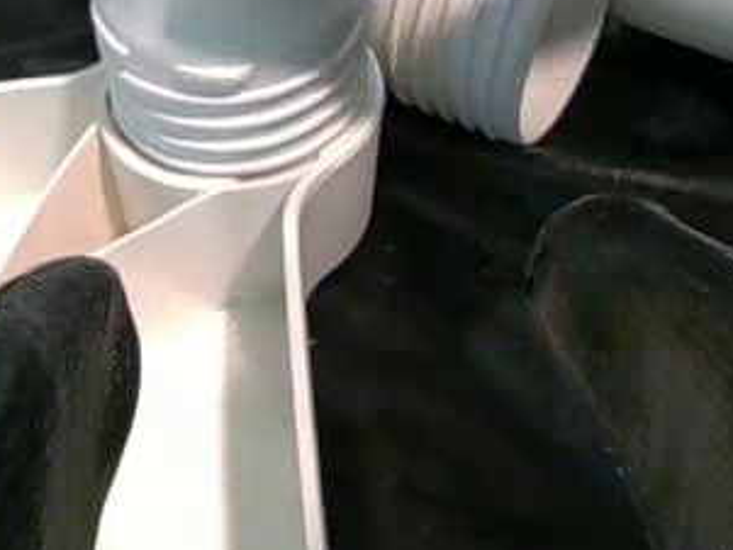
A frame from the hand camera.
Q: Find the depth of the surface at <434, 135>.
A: Roughly 0.244 metres
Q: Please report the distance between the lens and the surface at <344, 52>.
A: Roughly 0.179 metres
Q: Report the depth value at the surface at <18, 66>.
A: Roughly 0.264 metres
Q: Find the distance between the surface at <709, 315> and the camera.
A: Roughly 0.079 metres
